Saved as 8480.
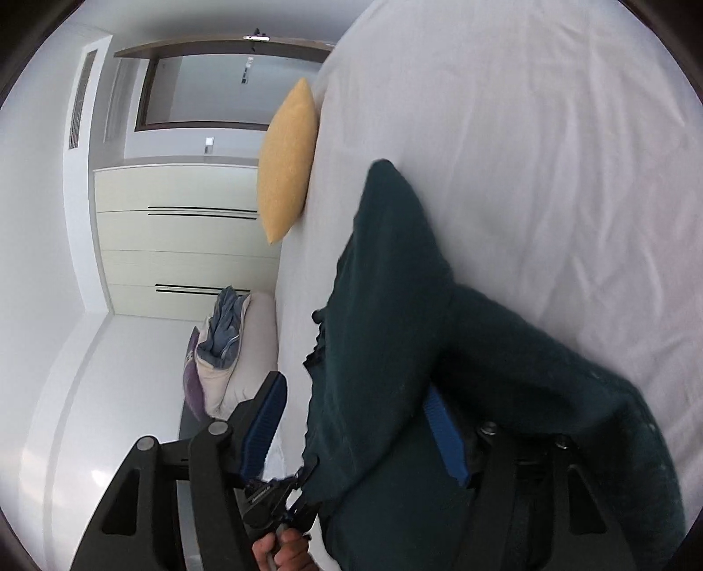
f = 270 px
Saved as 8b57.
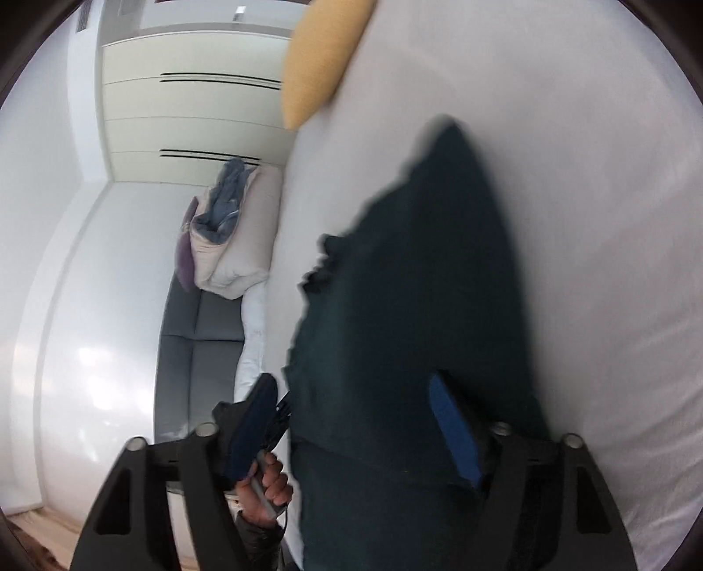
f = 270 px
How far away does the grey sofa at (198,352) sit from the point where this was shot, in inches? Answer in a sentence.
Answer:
The distance from the camera to the grey sofa at (198,352) comes out to 57.5 in.
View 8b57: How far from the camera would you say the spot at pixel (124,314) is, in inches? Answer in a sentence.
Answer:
Along the camera's viewing axis, the spot at pixel (124,314) is 55.9 in out.
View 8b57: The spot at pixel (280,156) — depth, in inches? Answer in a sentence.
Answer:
Measured from the camera, the spot at pixel (280,156) is 84.0 in away.
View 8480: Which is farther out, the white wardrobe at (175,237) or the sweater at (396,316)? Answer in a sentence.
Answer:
Between the white wardrobe at (175,237) and the sweater at (396,316), the more distant from the lens is the white wardrobe.
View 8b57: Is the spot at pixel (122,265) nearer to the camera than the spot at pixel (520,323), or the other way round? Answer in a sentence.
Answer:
Looking at the spot at pixel (520,323) and the spot at pixel (122,265), the camera sits closer to the spot at pixel (520,323).
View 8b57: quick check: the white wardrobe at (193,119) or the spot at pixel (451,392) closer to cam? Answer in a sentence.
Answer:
Out of the white wardrobe at (193,119) and the spot at pixel (451,392), closest to the camera is the spot at pixel (451,392).
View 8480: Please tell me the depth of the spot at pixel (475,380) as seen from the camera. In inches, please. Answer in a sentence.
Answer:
The spot at pixel (475,380) appears at a camera distance of 3.9 in.
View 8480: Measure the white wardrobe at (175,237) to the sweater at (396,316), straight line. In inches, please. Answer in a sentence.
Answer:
The real-world distance between the white wardrobe at (175,237) and the sweater at (396,316) is approximately 98.4 in.
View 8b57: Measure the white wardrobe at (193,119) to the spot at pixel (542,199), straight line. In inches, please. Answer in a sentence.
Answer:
A string stretched from the white wardrobe at (193,119) to the spot at pixel (542,199) would measure 99.8 in.
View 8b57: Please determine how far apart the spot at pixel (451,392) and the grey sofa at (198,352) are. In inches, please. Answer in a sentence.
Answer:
The grey sofa at (198,352) lies at a distance from the spot at pixel (451,392) of about 67.4 in.
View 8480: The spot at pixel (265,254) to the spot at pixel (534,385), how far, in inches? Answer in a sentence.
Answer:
Measured in 3D, the distance from the spot at pixel (265,254) to the spot at pixel (534,385) is 97.6 in.
